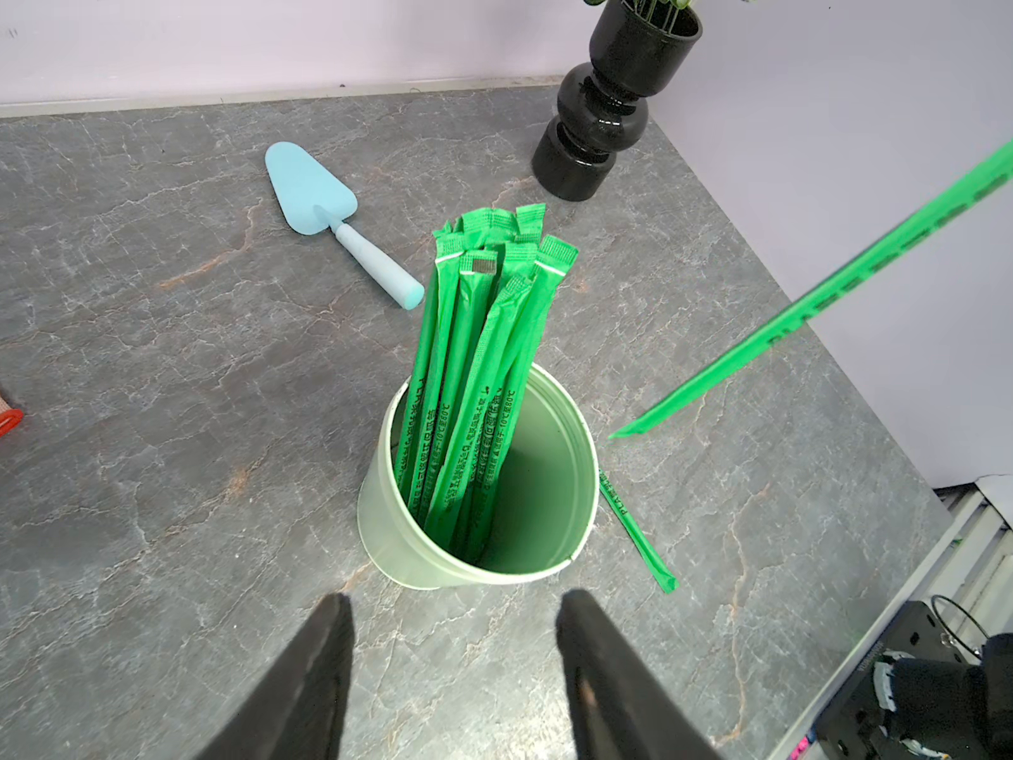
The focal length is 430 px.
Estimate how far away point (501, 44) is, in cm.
57.8
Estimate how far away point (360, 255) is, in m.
0.391
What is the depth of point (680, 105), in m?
0.627
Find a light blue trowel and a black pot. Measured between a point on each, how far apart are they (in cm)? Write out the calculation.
Light blue trowel: at (319, 201), depth ≈ 41.5 cm
Black pot: at (597, 125), depth ≈ 45.2 cm
Gap across the image ≈ 29.7 cm
Depth gap = 45.2 - 41.5 = 3.7 cm
Distance = √(gap across the image² + depth gap²) = √(29.7² + 3.7²) = 29.9 cm
